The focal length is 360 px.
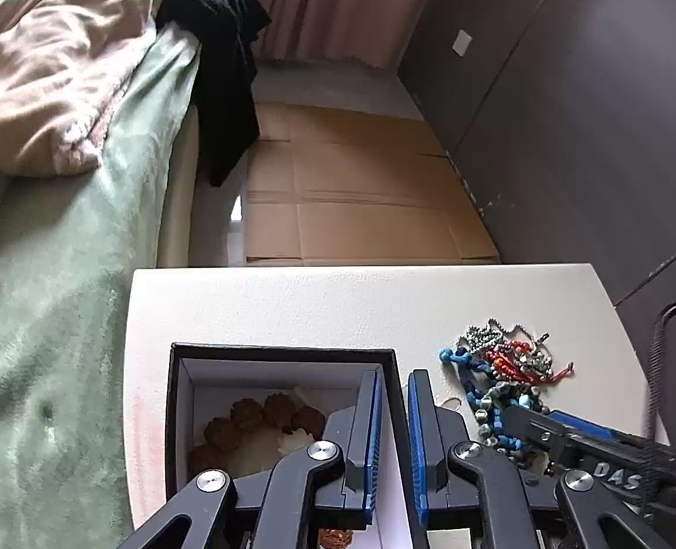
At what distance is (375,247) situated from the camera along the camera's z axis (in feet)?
2.87

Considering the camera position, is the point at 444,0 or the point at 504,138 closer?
the point at 504,138

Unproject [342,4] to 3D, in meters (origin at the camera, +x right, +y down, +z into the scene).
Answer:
(-0.030, -1.073, 1.141)

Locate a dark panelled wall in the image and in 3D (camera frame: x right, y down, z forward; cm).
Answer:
(653, 115), at (60.4, -33.1, 45.2)

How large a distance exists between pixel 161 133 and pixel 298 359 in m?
0.33

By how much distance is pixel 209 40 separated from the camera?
1.772ft

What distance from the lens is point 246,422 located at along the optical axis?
0.555ft

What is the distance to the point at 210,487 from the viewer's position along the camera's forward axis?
0.07 meters

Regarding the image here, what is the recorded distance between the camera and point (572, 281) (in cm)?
31.0

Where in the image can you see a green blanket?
(38,349)

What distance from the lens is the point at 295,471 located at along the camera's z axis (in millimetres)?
74

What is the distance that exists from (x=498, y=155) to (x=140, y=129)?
3.067 ft

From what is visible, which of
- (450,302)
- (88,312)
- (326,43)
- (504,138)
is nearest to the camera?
(88,312)

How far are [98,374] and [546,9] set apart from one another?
3.799 ft

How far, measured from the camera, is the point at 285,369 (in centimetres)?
16.5

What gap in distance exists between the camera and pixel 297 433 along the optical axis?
16.4 centimetres

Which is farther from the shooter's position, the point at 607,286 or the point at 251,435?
the point at 607,286

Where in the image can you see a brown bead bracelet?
[249,417]

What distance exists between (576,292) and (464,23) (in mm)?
1191

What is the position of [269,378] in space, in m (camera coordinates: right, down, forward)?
(-0.035, 0.051, 0.172)

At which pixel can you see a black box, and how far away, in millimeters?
(284, 352), 159 millimeters
